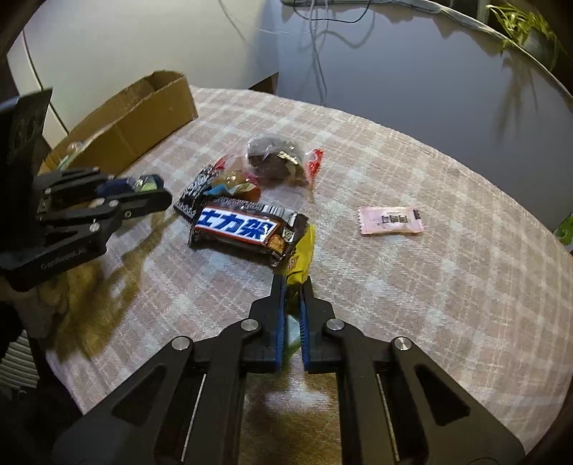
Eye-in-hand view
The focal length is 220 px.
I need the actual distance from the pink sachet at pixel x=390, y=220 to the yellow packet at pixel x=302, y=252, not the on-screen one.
Approximately 70 millimeters
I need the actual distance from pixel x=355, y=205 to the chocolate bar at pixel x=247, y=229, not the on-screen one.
Approximately 80 millimeters
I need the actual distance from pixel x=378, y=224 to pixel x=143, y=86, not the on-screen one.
Approximately 424 millimeters
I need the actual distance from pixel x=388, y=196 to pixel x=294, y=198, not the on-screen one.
Approximately 75 millimeters
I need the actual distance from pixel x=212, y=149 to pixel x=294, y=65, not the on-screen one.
Approximately 581 millimeters
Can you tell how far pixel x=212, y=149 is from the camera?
Approximately 207 millimeters
